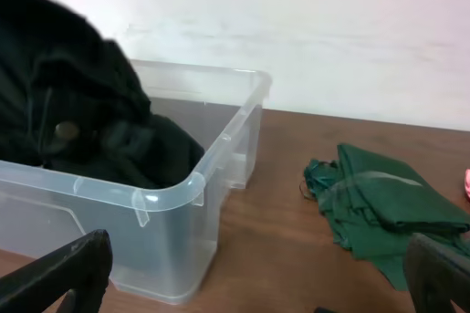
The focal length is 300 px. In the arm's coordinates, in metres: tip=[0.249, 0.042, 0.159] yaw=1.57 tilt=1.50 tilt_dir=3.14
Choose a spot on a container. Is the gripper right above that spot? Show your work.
Container: at (201, 181)
Going straight down, the gripper lands: below the picture
Gap right in the picture ≈ -0.036 m
Gap up in the picture ≈ 0.089 m
Picture right, in the arm's axes = (cos(yaw), sin(yaw)) = (cos(1.57), sin(1.57)) = (0.001, 1.000)
Picture up, in the arm's axes = (-sin(yaw), cos(yaw)) = (-1.000, 0.001)
Move = gap right * picture right + gap up * picture up = -0.036 * (0.001, 1.000) + 0.089 * (-1.000, 0.001) = (-0.089, -0.036) m
New position = tip + move = (0.249, 0.042) + (-0.089, -0.036) = (0.160, 0.006) m
Length of the move = sqrt((-0.089)^2 + (-0.036)^2) = 0.096 m
Lined up (within 0.02 m)? 0.096 >= 0.02, so no
